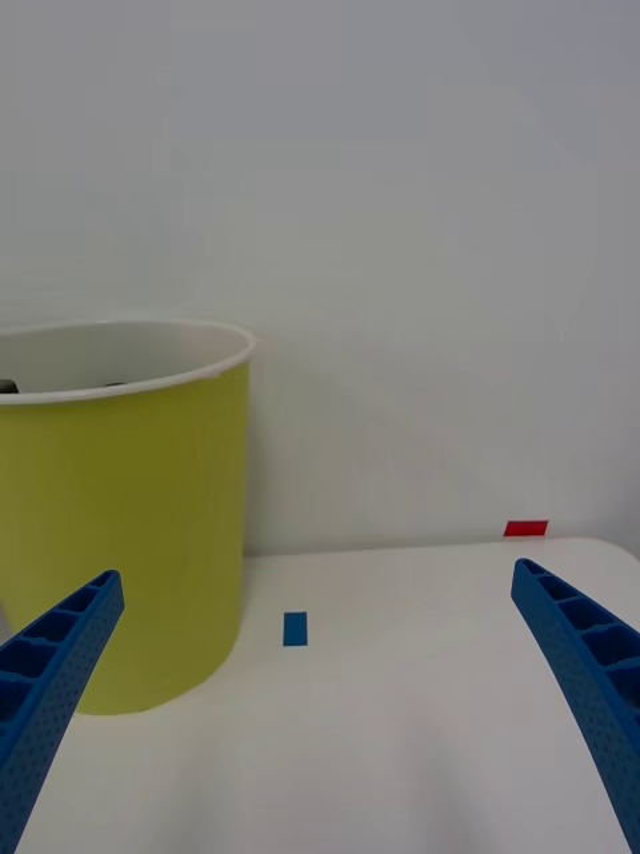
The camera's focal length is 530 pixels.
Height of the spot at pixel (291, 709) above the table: 0.00 m
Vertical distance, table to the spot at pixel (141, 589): 0.10 m
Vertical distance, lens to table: 0.30 m
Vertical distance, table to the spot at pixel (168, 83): 0.39 m
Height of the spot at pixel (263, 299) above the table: 0.24 m
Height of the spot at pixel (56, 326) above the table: 0.23 m
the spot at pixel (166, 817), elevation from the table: 0.00 m
